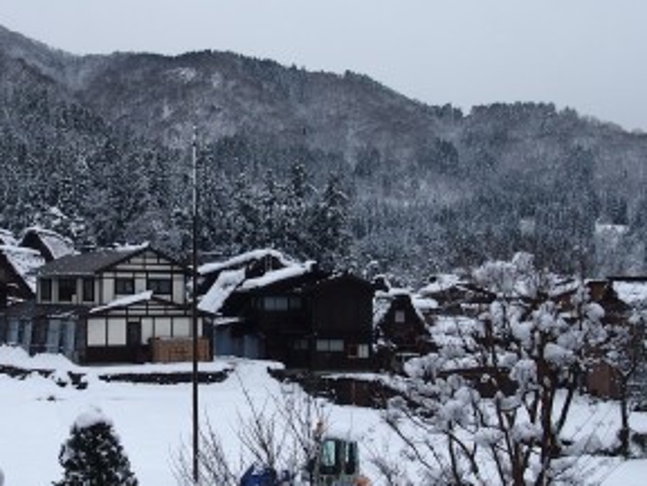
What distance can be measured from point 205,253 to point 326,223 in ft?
34.2

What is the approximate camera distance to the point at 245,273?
5335 centimetres

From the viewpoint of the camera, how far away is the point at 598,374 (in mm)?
45739

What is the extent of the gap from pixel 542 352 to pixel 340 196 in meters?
58.1

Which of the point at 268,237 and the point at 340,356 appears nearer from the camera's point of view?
the point at 340,356

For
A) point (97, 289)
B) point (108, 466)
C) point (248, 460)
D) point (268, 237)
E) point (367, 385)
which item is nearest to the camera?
point (108, 466)

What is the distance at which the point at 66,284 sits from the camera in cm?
4564

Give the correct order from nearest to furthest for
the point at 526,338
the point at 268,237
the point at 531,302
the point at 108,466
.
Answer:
the point at 108,466 → the point at 526,338 → the point at 531,302 → the point at 268,237

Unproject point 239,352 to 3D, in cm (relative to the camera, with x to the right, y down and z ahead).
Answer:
(-545, 698, 5143)

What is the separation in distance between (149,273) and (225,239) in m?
26.2

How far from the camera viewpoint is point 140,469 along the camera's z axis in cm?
2361

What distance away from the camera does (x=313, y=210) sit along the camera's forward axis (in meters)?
70.1

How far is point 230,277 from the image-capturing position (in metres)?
52.4

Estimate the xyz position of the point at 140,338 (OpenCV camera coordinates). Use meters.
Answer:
(-10.13, 5.28, 43.77)

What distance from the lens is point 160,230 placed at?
246ft

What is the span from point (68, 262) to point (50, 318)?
4.05 metres

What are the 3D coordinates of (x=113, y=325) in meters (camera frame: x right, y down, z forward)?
(-11.51, 4.49, 43.20)

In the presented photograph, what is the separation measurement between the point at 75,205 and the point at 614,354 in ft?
185

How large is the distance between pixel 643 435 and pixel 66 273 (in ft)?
130

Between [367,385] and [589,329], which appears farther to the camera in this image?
[367,385]

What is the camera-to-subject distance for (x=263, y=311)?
49.7 m

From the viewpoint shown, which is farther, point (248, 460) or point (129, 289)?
point (129, 289)

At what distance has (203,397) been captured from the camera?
37.0 metres
